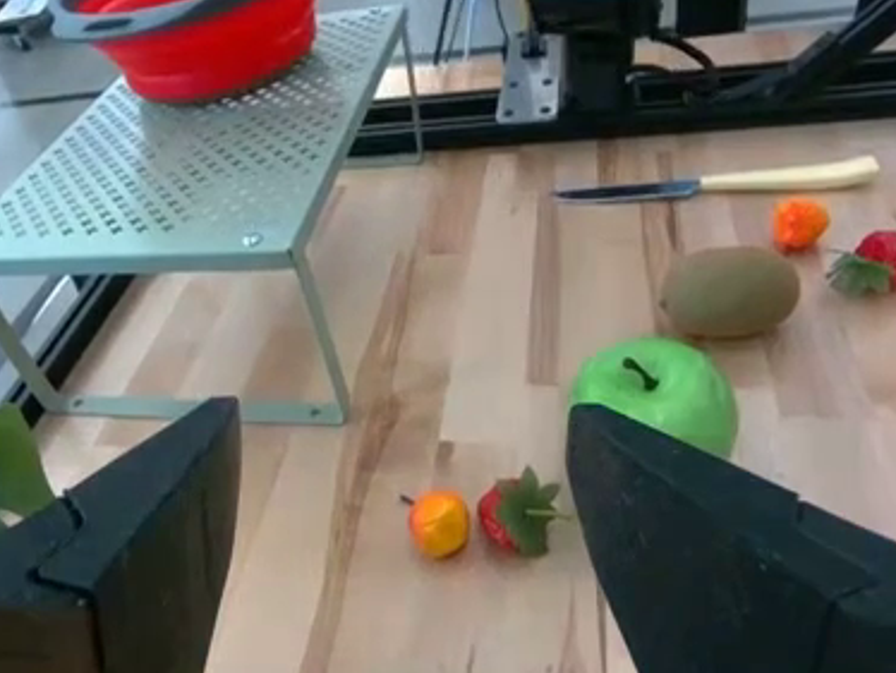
how much further forward from the jaw tips to the green apple at (650, 377)
225 millimetres.
In order to align with the green apple at (650, 377), should the arm translate left or right?
Hmm, right.
